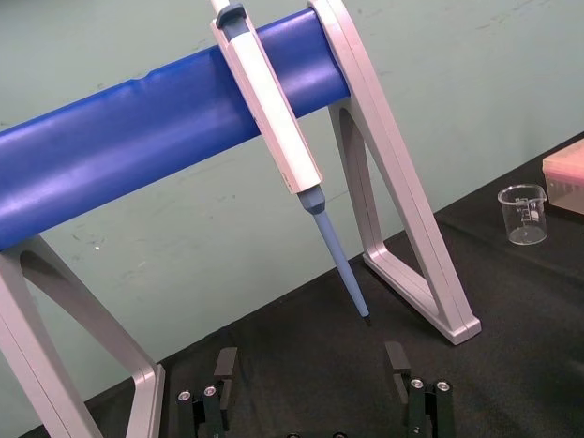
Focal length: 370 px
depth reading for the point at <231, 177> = 66.0 centimeters
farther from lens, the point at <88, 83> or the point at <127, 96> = The point at <88, 83>
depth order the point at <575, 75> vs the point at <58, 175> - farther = The point at <575, 75>
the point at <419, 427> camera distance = 11.6 centimeters
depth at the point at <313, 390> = 29.1 centimeters
